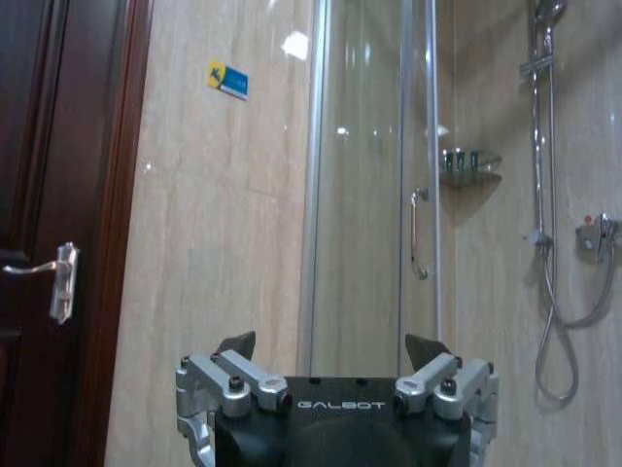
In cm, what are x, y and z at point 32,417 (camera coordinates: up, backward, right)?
(-31.3, -74.5, -65.4)

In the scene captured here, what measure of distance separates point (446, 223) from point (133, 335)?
1267 millimetres

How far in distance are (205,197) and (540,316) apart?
4.050 feet

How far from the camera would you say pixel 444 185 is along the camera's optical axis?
1471 millimetres

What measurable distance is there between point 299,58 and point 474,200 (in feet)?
3.058

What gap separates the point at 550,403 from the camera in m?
1.127

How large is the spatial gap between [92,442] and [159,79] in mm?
682

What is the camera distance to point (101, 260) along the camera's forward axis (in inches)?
29.14

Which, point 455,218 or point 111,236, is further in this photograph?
point 455,218

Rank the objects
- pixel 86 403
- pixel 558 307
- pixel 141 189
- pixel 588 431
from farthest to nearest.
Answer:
1. pixel 558 307
2. pixel 588 431
3. pixel 141 189
4. pixel 86 403

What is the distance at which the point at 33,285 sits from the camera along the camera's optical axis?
0.758 m

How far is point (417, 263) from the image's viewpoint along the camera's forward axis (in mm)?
702

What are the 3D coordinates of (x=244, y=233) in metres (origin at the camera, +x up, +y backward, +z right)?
(0.010, -0.943, -0.205)

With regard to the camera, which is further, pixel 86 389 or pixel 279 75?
pixel 279 75

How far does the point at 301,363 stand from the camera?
98.2cm

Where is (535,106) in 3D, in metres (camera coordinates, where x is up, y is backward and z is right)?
(0.396, -1.264, 0.892)

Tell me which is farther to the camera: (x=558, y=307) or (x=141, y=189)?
(x=558, y=307)

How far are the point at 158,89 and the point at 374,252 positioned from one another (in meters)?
0.661

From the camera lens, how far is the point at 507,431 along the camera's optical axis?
1.220m

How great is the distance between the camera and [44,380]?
75.7cm

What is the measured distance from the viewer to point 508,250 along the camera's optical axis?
1.312 metres

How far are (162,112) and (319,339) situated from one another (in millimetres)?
651

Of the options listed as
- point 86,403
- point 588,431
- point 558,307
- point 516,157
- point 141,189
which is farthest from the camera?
point 516,157
